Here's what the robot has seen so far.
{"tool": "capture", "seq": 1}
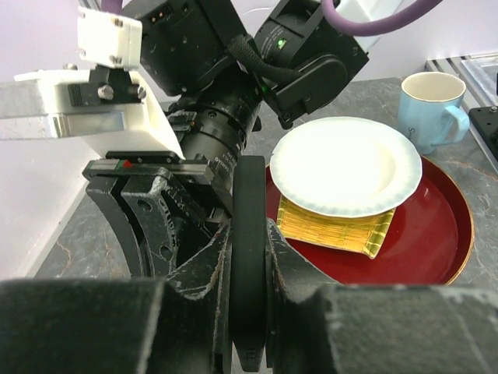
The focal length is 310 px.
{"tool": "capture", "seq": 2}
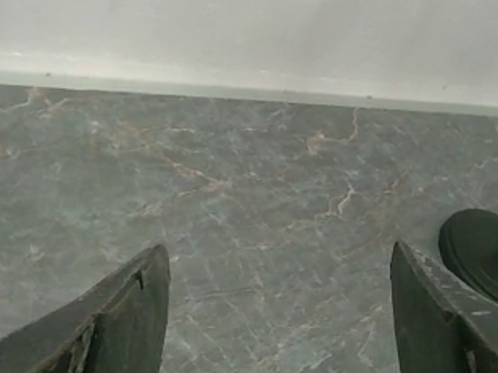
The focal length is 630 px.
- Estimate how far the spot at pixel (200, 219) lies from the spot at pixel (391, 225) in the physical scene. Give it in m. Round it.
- ~0.17 m
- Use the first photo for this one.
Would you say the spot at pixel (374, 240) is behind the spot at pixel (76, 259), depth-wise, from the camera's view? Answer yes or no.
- No
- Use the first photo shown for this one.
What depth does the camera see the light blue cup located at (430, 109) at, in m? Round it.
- Depth: 0.42 m.
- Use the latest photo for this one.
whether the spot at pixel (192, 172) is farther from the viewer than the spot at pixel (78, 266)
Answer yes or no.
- Yes
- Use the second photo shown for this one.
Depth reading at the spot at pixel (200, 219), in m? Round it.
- Around 0.45 m.
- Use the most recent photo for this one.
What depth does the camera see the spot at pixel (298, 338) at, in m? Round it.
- I'd say 0.41 m.
